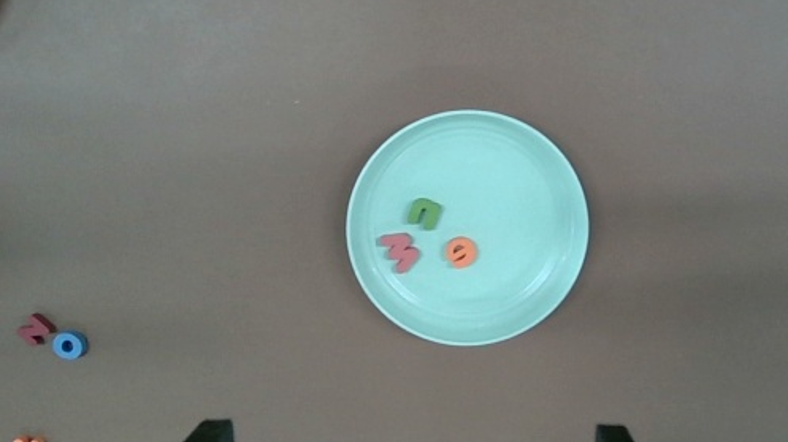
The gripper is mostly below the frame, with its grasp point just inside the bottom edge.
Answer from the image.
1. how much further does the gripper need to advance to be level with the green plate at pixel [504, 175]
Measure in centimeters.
35.7 centimeters.
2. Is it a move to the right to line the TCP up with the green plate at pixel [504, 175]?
Yes.
